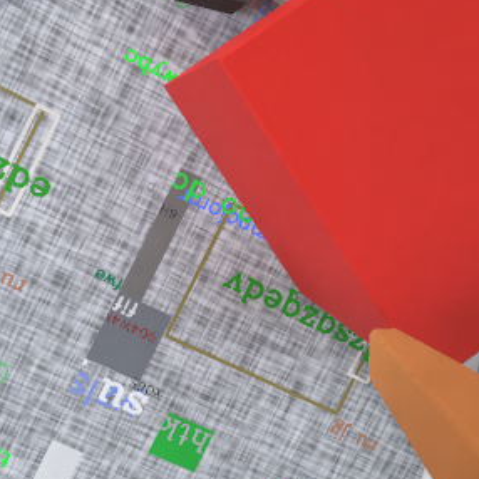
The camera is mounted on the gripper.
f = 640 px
[request] left/right + up/down from the gripper's centerline to the box at (421, 116)
Round it. Don't use digits.
[reply] right seven centimetres, up five centimetres
[request] What is the projected distance from the fingertips to the box at (421, 116) along the approach direction? Round it. Don't use digits.
[reply] four centimetres
